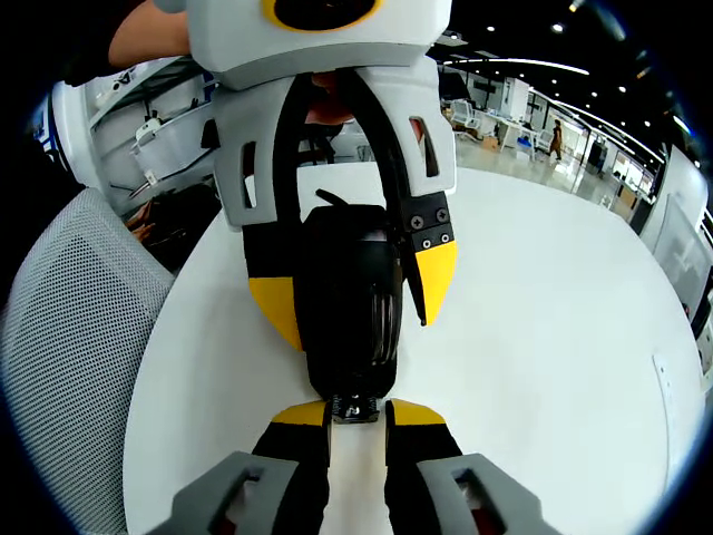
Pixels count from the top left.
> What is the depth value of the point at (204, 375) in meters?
about 0.132 m
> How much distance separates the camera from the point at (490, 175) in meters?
about 0.386 m
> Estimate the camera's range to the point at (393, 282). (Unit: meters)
about 0.091 m
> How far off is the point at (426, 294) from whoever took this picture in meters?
about 0.108 m
